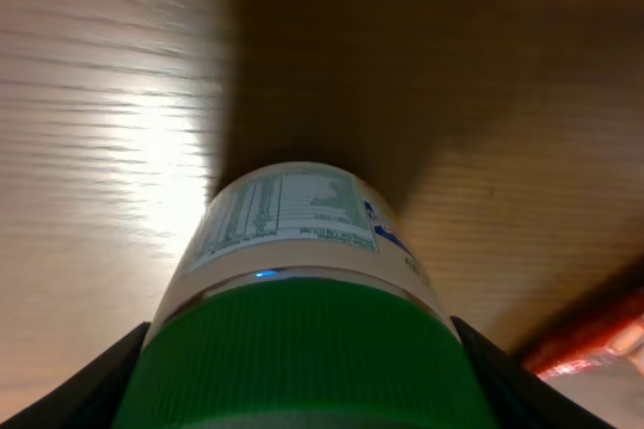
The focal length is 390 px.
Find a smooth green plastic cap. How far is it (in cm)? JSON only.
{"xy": [311, 353], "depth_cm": 5.0}
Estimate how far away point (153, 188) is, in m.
0.126
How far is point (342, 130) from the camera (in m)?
0.118
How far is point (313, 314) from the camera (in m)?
0.055
